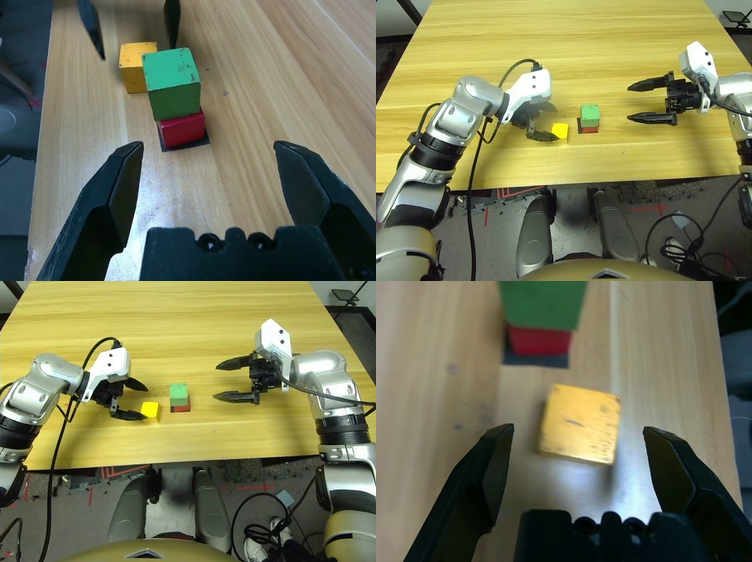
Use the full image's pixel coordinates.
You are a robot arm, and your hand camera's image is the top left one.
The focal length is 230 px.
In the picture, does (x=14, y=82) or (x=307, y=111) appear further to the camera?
(x=14, y=82)

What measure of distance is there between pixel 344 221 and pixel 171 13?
0.781 ft

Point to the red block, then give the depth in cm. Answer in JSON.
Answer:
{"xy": [182, 128], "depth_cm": 20.5}

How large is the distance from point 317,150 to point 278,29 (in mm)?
190

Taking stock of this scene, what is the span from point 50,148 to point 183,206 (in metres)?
0.144

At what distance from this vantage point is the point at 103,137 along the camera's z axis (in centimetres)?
23.3

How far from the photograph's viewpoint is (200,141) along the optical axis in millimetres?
231

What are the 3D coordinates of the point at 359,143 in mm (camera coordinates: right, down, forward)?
(175, 3, 228)

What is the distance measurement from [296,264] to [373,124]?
255mm

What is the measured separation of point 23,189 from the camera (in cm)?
101.4

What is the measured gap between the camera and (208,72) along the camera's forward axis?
278 mm

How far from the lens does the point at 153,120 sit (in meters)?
0.244

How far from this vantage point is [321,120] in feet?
0.794

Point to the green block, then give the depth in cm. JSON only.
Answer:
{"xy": [171, 82], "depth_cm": 16.7}

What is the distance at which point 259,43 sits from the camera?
30.5 centimetres

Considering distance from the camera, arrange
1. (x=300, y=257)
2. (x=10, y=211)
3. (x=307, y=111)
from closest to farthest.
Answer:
(x=300, y=257)
(x=307, y=111)
(x=10, y=211)

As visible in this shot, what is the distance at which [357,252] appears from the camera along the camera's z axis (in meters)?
0.070

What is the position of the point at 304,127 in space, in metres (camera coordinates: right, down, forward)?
(0.123, -0.012, 0.238)

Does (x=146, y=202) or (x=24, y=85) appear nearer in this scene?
(x=146, y=202)
